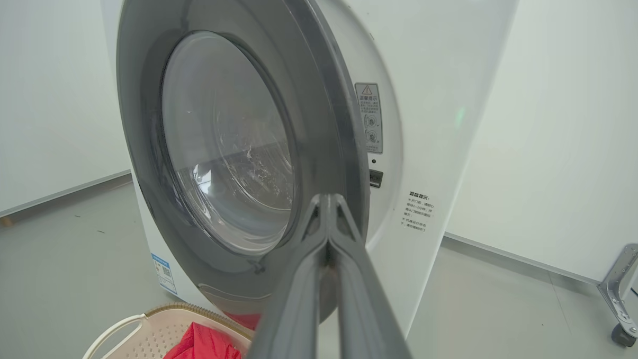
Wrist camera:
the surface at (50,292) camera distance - 59 cm
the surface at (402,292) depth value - 32 cm
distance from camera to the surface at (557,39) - 56 cm
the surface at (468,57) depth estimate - 21 cm
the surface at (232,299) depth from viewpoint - 35 cm
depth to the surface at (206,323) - 44 cm
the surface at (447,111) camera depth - 23 cm
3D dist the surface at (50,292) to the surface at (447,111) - 90 cm
